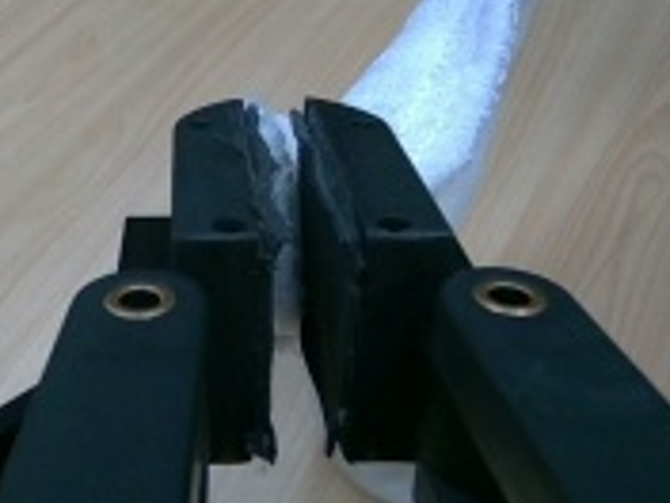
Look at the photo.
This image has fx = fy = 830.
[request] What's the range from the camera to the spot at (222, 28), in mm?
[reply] Somewhere near 465 millimeters.
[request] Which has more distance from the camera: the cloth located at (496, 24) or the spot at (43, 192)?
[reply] The farther one is the spot at (43, 192).
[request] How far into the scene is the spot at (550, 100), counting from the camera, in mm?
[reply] It's roughly 411 millimeters from the lens.
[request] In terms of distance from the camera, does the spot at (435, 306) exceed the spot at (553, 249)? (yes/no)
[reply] No.
